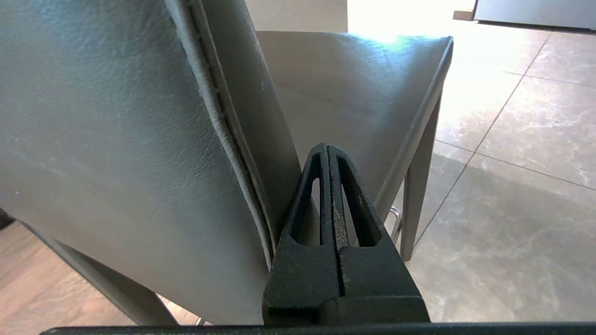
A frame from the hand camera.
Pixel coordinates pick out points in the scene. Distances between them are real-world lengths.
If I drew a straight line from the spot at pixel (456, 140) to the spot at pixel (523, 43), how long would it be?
Close to 80.6cm.
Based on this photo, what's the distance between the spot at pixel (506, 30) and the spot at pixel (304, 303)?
Somewhere around 194.4cm.
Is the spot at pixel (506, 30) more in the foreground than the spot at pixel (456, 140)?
Nope.
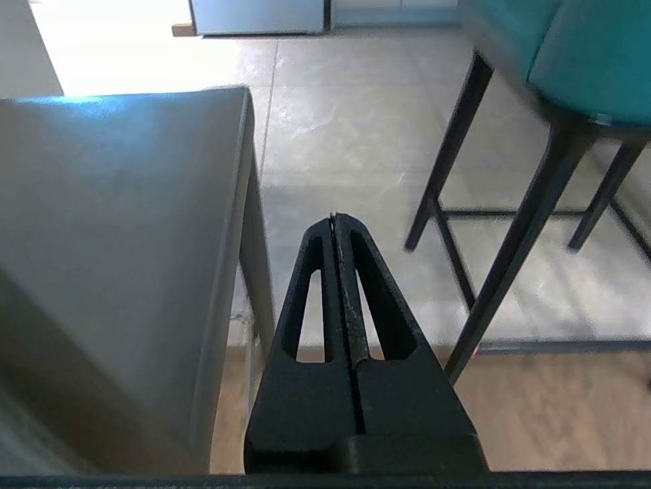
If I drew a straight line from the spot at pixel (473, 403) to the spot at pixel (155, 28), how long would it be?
Close to 232.6cm.
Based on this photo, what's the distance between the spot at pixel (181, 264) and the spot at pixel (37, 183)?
Somewhere around 15.4cm.
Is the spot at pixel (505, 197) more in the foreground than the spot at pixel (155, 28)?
Yep.
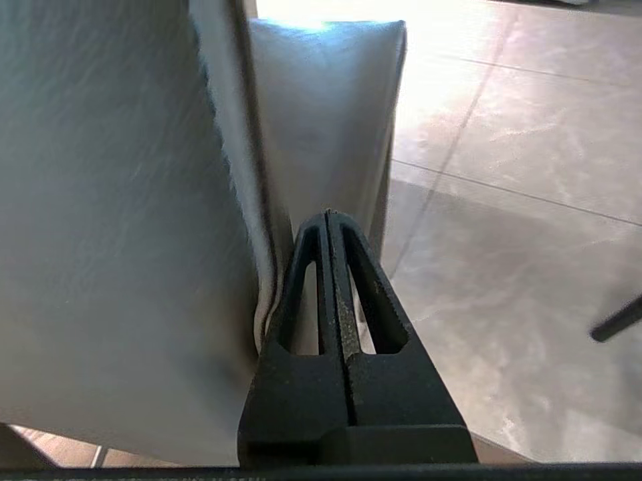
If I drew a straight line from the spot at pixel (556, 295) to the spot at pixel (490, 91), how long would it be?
Close to 76.2cm.
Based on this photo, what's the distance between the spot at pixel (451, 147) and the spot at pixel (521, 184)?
Somewhere around 20.9cm.
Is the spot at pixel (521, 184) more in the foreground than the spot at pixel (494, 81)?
Yep.
